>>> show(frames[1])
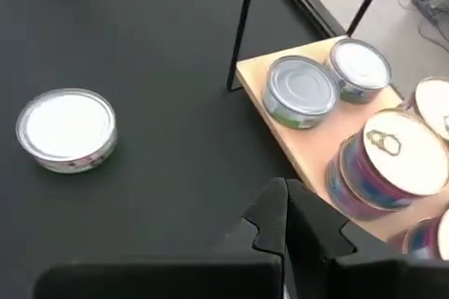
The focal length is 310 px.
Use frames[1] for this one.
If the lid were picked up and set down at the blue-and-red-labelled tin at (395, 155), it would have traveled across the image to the right.
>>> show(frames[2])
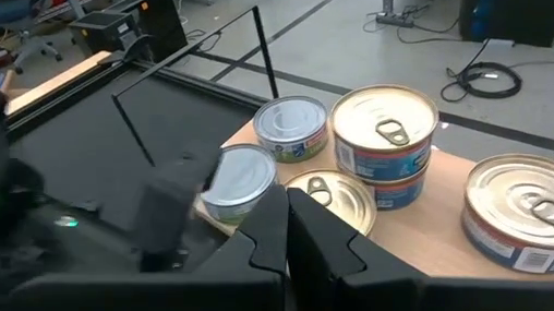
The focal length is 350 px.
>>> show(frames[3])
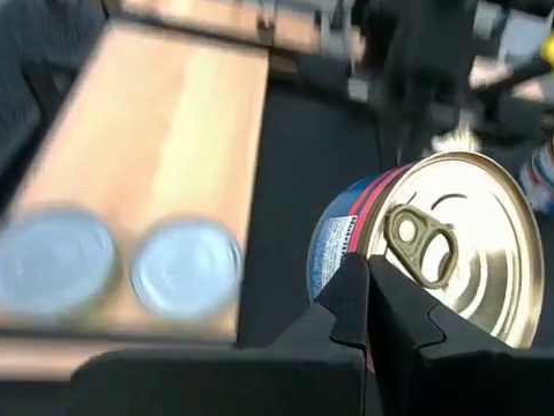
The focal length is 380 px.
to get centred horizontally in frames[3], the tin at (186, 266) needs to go right.
